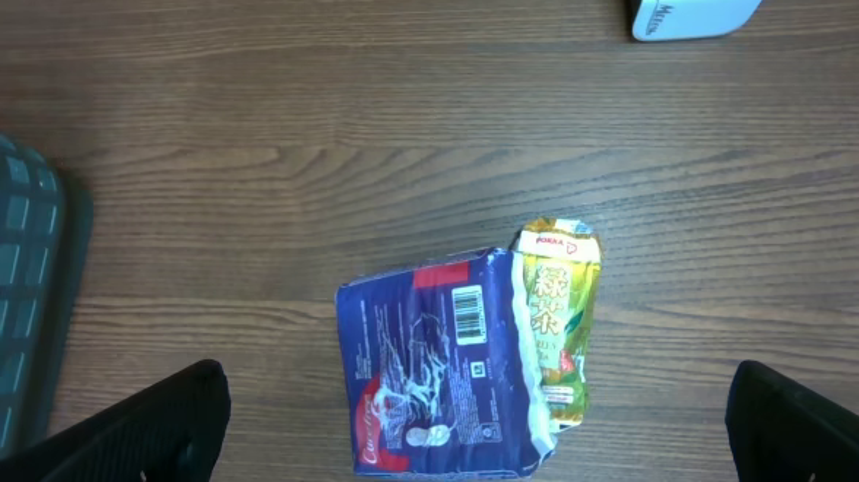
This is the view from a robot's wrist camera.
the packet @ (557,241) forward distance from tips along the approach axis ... 22cm
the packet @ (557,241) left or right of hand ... right
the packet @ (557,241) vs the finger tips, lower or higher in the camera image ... higher
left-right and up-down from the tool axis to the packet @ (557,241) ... 6cm right, then 9cm down
